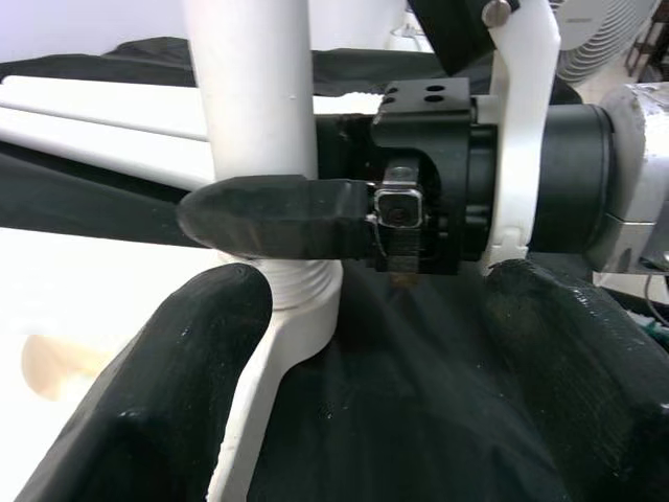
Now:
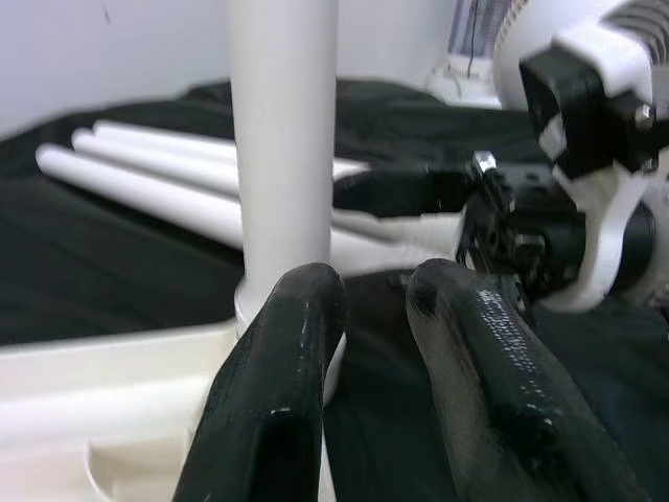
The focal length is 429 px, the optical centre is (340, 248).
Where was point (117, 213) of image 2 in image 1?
[12, 159]
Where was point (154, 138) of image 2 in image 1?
[62, 85]
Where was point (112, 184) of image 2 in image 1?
[6, 129]
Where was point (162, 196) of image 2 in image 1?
[62, 136]
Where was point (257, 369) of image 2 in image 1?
on the gripper
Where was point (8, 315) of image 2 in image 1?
out of view
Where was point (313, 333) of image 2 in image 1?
on the gripper
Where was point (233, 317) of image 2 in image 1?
hidden
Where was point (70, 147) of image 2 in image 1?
out of view
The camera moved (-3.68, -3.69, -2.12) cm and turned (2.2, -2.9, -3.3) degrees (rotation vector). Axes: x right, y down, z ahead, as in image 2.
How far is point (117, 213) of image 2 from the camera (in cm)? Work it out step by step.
Match in image 1: (12, 159)
Lens distortion: small
Corrected for the turn = (12, 159) rotated by (-2.2, 2.9, 3.3) degrees = (52, 162)
Shift in x = 52 - 117 = -65 px
Pixels from centre = 52 - 340 = -288 px
Depth = (focal length · move right - pixels from centre · move ahead) / shift = (429 · (-3.68) - (-288) · (-2.12)) / (-65) = (-1578.72 - 610.56) / (-65) = -2189.28 / (-65) = 33.7 cm
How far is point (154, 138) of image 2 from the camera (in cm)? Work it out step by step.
Match in image 1: (62, 85)
Lens distortion: small
Corrected for the turn = (62, 85) rotated by (-2.2, 2.9, 3.3) degrees = (104, 94)
Shift in x = 104 - 154 = -50 px
Pixels from centre = 104 - 340 = -236 px
Depth = (focal length · move right - pixels from centre · move ahead) / shift = (429 · (-3.68) - (-236) · (-2.12)) / (-50) = (-1578.72 - 500.32) / (-50) = -2079.04 / (-50) = 41.6 cm
